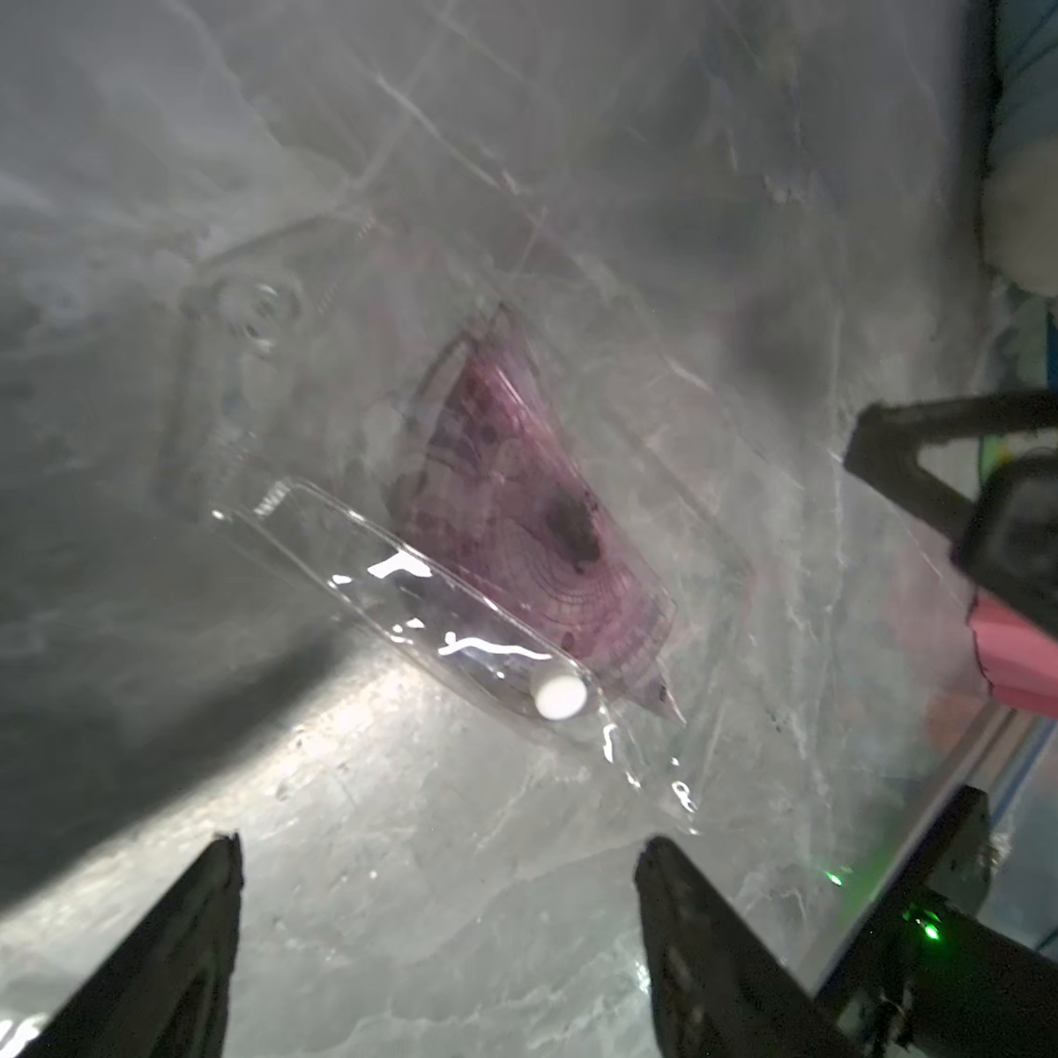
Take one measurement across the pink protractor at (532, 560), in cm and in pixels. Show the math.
Actual size ≈ 10.1 cm
Opposite edges: (429, 372), (605, 692)
Apparent size = sqrt((605 - 429)^2 + (692 - 372)^2) = 365 px
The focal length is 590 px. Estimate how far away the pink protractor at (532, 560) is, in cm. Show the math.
Distance = focal length * actual size / apparent size = 590 * 10.1 / 365 = 16.3 cm
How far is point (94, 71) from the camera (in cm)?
9.8
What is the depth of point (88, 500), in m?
0.10
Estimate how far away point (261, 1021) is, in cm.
12.8
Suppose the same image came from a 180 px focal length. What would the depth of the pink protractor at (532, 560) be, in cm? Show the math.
Distance = focal length * actual size / apparent size = 180 * 10.1 / 365 = 5.0 cm
